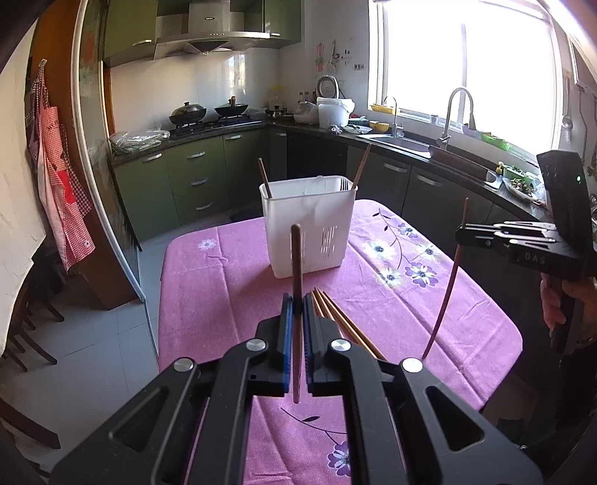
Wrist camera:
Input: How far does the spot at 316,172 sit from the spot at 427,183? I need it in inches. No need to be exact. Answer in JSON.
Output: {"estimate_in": 31}
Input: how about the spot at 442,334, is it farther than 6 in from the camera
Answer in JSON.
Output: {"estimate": true}
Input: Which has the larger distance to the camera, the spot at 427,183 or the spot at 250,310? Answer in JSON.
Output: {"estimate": "spot at 427,183"}
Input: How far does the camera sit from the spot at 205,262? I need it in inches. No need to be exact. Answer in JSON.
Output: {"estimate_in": 17}
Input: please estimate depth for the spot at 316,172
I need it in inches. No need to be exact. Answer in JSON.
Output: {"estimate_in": 58}
